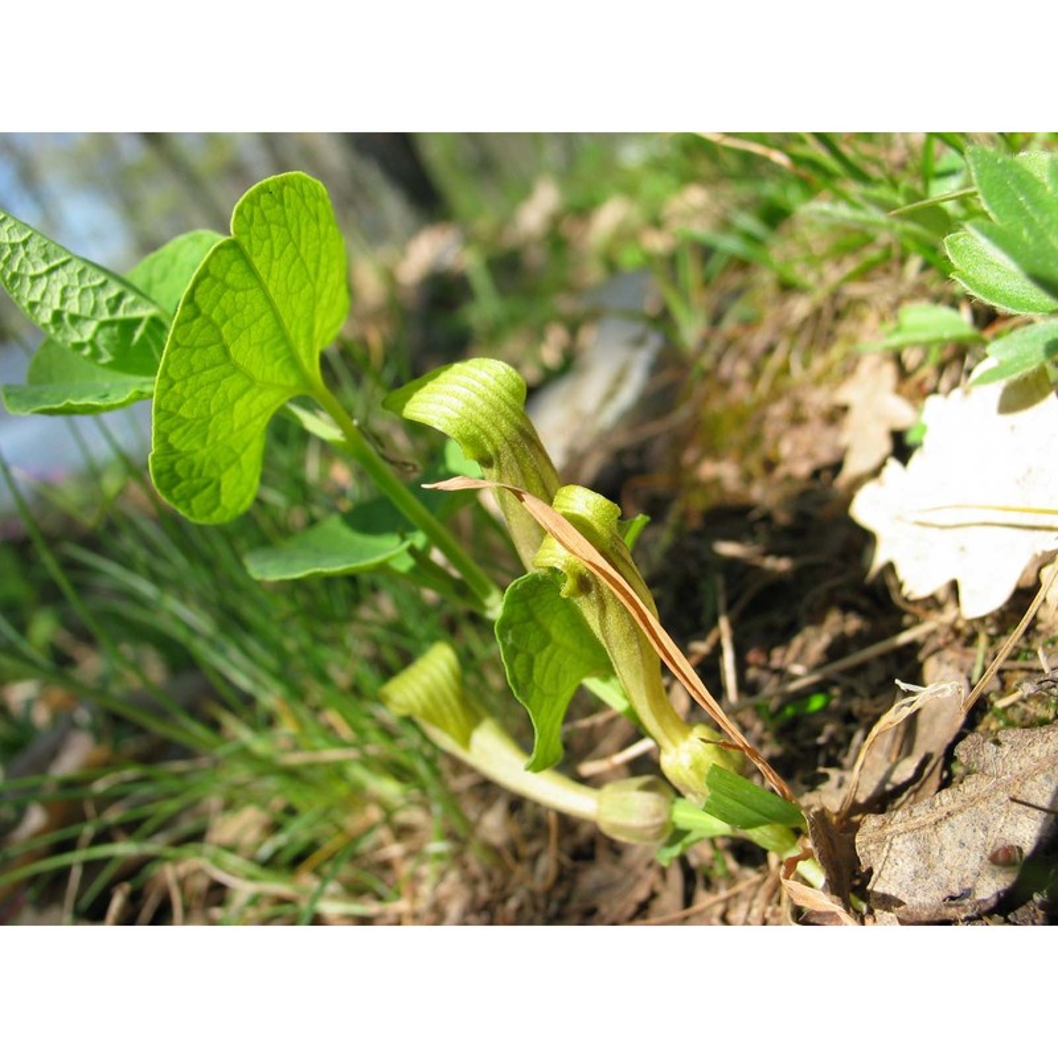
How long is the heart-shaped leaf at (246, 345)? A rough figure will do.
36 mm
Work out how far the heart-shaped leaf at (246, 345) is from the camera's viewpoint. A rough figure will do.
151 mm
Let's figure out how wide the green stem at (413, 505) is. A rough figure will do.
2 mm
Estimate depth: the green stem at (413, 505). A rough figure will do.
167 mm
